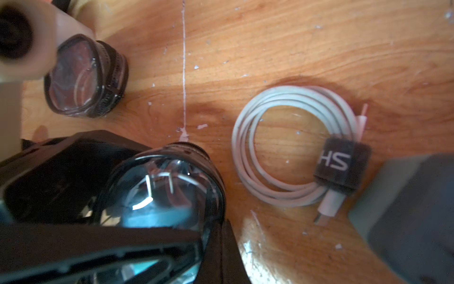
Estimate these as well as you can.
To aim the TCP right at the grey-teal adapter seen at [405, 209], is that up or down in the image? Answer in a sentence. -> Move the hand up.
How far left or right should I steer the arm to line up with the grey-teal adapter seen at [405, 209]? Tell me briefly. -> About 61mm to the right.
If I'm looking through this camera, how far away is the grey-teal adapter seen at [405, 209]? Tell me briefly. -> Looks like 53mm.
